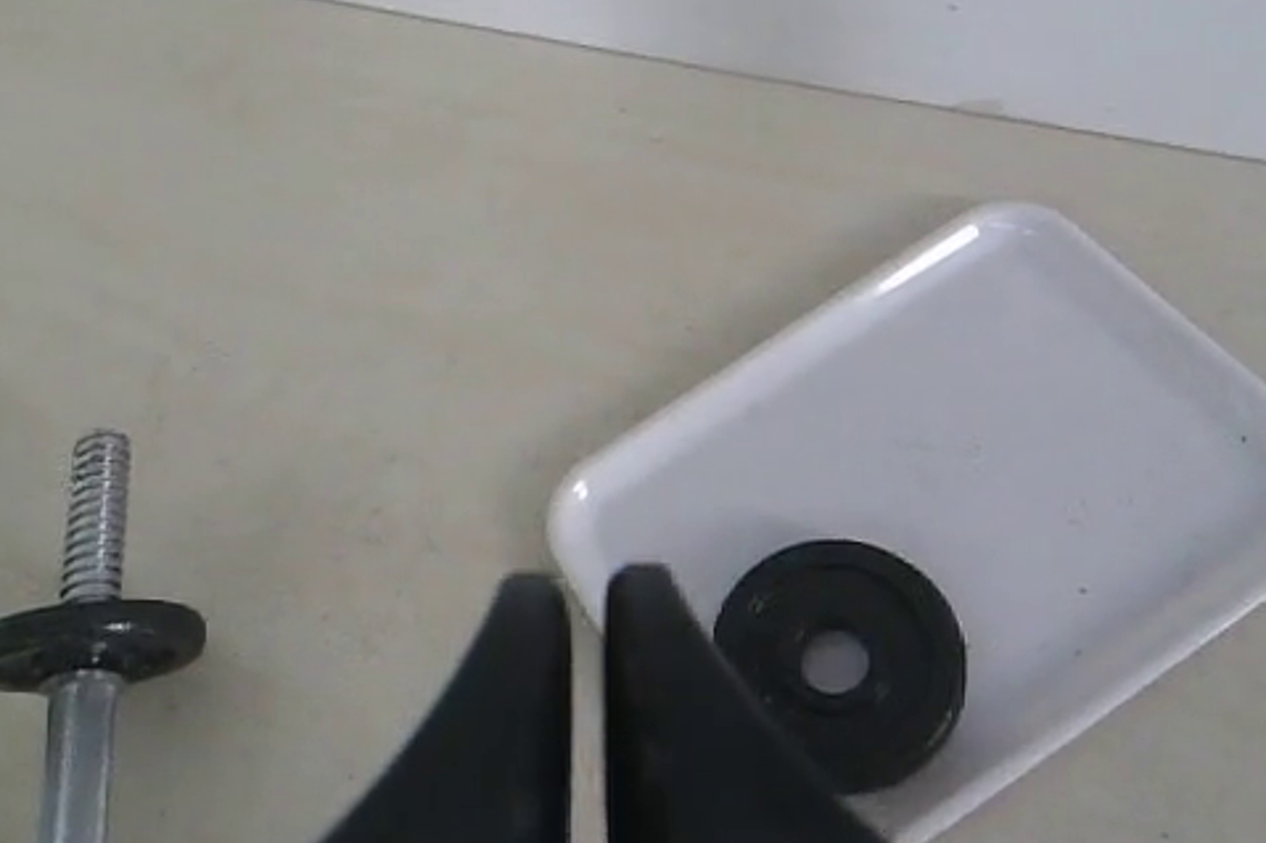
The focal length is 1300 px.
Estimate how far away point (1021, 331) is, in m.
0.56
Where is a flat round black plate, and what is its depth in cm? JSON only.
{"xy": [841, 664], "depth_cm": 49.5}
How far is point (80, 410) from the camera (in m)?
0.68
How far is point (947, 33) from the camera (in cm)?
60.2
